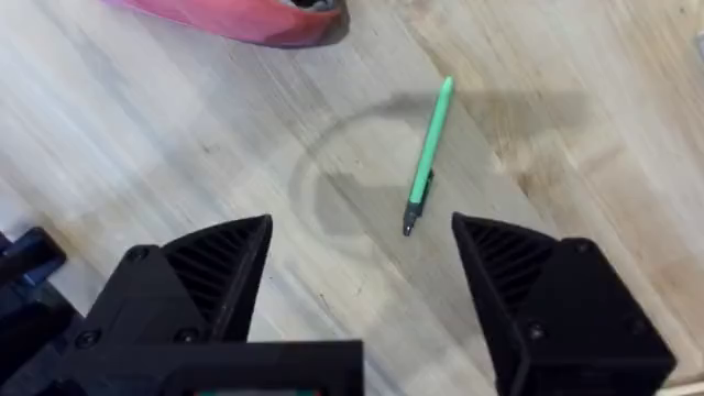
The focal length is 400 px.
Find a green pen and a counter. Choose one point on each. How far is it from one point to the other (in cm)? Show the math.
Green pen: pixel (427, 154), depth ≈ 35.3 cm
Counter: pixel (165, 131), depth ≈ 37.9 cm
Difference across the image ≈ 24.3 cm
Depth difference = 37.9 − 35.3 = 2.6 cm
Distance = √(difference across the image² + depth difference²) = √(24.3² + 2.6²) = 24.4 cm
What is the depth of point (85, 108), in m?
0.38
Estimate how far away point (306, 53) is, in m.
0.35
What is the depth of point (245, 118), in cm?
36.9
